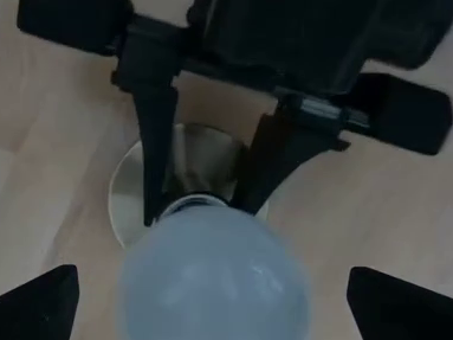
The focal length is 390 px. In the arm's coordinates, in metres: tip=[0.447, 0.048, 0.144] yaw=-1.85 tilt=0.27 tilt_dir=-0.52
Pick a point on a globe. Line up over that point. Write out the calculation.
Globe: pixel (214, 301)
Going straight down, the gripper lands at: (211, 280)
Error right in the image ≈ -0.001 m
Error up in the image ≈ -0.004 m
Image right, in the arm's axes = (cos(yaw), sin(yaw)) = (cos(-1.85), sin(-1.85)) = (-0.276, -0.961)
Image up, in the arm's axes = (-sin(yaw), cos(yaw)) = (0.961, -0.276)
Move = error right · image right + error up · image up = -0.001 · (-0.276, -0.961) + (-0.004) · (0.961, -0.276) = (-0.004, 0.002) m
New position = tip + move = (0.447, 0.048) + (-0.004, 0.002) = (0.443, 0.050) m
Length of the move = √((-0.004)² + 0.002²) = 0.004 m
Lined up to begin with (within 0.02 m)? 0.004 < 0.02, so yes
